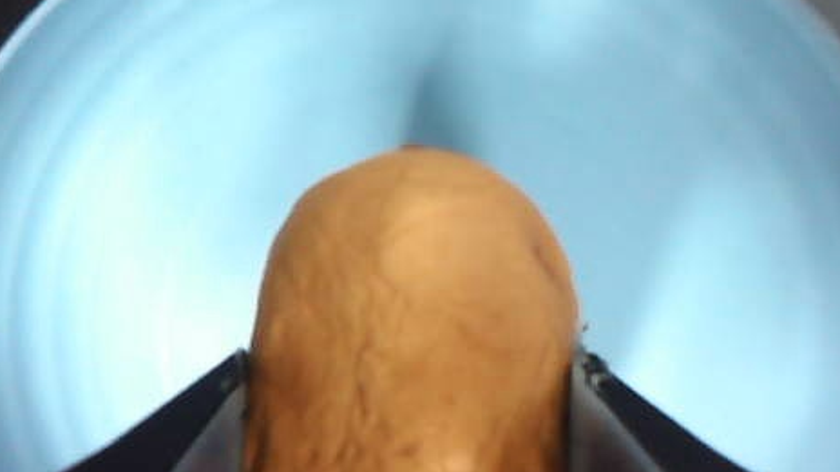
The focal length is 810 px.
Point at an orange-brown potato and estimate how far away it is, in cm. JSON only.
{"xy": [417, 330], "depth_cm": 11.1}
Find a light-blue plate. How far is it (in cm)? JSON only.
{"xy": [509, 9], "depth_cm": 16.4}
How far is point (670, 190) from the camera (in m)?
0.174
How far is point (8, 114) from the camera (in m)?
0.154
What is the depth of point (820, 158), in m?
0.165
